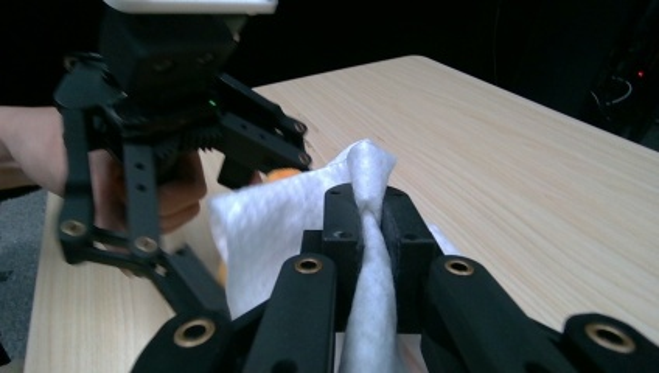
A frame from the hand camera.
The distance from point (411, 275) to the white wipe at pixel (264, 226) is 54 millimetres.
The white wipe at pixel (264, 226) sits 112 millimetres from the camera.
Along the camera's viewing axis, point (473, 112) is 464 millimetres out.
